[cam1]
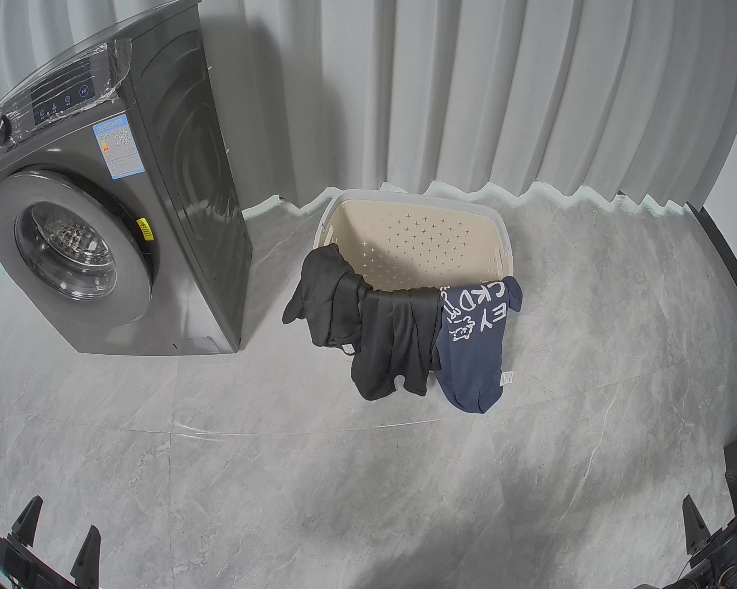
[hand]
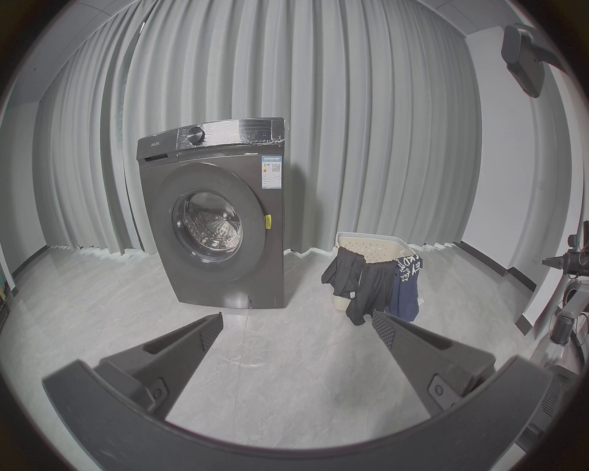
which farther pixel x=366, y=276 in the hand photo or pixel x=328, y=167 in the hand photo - pixel x=328, y=167 in the hand photo
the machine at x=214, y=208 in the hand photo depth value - 24.6in
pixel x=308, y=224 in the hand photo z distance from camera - 47.5in
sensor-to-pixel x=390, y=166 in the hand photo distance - 43.8in
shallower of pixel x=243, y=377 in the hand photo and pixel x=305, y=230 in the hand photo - pixel x=243, y=377 in the hand photo
